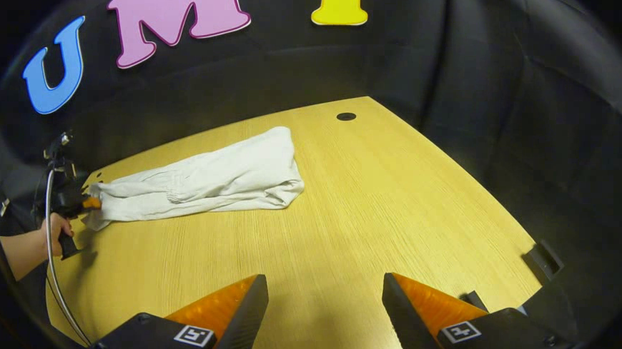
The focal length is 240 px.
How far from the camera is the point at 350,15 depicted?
18.35 inches

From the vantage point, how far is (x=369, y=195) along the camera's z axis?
0.389 m

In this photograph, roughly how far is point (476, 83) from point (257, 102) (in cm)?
68.5

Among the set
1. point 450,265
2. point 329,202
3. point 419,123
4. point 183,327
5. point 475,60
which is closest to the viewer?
point 183,327

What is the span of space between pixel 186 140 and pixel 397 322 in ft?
2.491

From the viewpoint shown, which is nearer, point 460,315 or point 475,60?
point 460,315

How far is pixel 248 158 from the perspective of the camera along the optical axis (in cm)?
45.9

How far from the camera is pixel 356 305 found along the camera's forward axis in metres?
0.244

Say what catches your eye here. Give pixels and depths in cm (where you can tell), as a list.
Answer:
- notch (545, 260)
- trousers (216, 179): 43.1 cm

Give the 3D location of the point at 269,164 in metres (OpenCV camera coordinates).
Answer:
(-0.080, -0.022, 0.440)

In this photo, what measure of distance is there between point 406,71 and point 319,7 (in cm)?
36.6

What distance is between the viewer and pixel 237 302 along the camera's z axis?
0.338 feet

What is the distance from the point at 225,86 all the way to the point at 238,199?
1.248 ft

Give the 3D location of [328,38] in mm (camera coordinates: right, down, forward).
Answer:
(45, -422, 524)

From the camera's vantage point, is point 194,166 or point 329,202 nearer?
point 329,202

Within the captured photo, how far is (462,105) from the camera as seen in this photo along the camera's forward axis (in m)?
0.595

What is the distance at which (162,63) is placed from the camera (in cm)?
43.6

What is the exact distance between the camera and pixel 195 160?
49.3 centimetres
